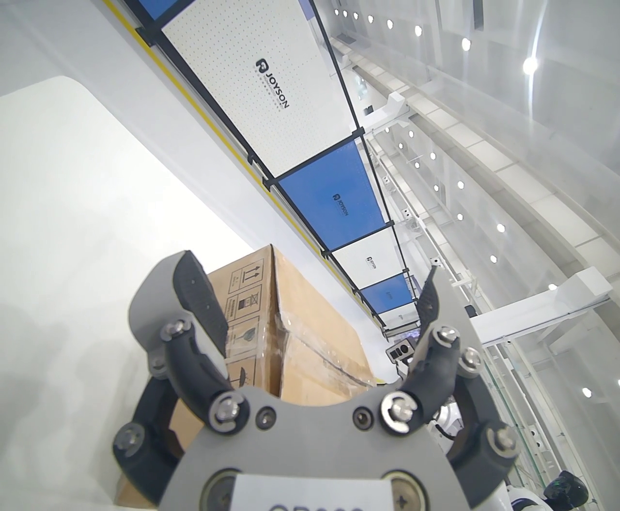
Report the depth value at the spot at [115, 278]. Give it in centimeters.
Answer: The spot at [115, 278] sits about 25.4 cm away.
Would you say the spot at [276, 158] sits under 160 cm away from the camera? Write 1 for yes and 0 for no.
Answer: 0
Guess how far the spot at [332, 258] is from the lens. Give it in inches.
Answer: Approximately 142.9 in.
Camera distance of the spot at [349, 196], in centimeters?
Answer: The spot at [349, 196] sits about 280.4 cm away.
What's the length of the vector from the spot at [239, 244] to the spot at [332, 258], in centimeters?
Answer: About 314.2 cm, straight-line.
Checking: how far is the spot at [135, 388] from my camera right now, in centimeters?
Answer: I'd estimate 22.9 cm.
